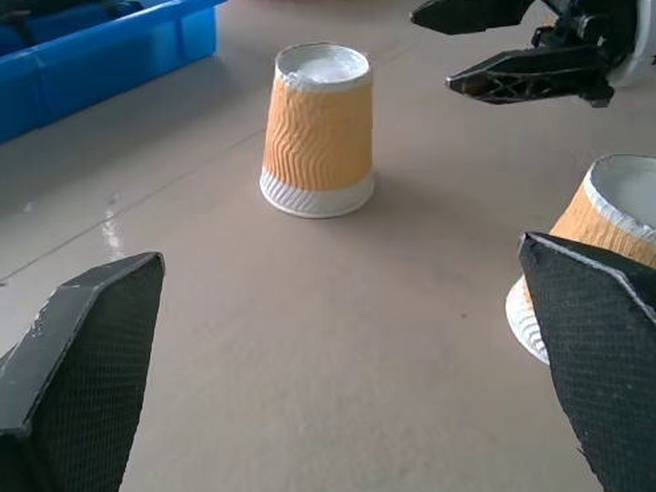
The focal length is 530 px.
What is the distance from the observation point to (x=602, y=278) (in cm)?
8.0

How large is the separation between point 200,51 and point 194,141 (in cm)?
13.5

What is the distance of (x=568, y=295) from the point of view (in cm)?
8.8

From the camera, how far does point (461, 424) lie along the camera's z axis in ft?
0.750

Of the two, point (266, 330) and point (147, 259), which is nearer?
point (147, 259)

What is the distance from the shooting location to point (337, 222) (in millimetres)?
323

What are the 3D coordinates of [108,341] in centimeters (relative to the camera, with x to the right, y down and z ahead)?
(-3.1, 1.4, 7.3)

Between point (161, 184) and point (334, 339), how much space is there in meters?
0.169

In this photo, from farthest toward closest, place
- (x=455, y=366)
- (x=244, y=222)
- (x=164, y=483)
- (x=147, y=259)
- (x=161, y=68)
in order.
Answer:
1. (x=161, y=68)
2. (x=244, y=222)
3. (x=455, y=366)
4. (x=164, y=483)
5. (x=147, y=259)

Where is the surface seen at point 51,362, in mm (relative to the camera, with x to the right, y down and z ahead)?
(-34, 14, 62)

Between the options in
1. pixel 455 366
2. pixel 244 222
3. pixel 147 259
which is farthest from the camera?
pixel 244 222

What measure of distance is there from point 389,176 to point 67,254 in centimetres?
21.0

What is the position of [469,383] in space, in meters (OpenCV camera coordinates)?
(0.064, 0.063, 0.244)

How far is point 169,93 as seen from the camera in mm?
431

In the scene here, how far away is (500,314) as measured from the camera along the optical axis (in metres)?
0.275

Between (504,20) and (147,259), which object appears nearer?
(147,259)

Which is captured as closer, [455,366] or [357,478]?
[357,478]

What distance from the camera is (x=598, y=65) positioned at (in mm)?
286

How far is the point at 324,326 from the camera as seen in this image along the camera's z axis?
267mm

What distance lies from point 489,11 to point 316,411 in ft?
0.882

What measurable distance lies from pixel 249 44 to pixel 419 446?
411 millimetres

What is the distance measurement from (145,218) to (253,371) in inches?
5.32

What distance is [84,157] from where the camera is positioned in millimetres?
365
